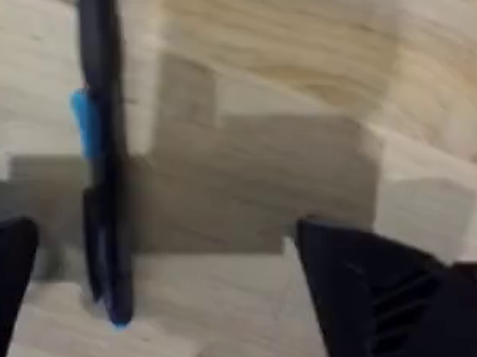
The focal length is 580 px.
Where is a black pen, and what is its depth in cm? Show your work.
Position in the image: (101, 121)
Endpoints: (81, 123), (123, 121)
Size in pixels = √((123 - 81)² + (123 - 121)²) = 42 px
True size ≈ 1.4 cm
Depth = focal length × true size / size in pixels = 580 × 1.4 / 42 = 19.3 cm
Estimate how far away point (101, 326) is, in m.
0.230
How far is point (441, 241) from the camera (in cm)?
20.8
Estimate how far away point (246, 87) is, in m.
0.184
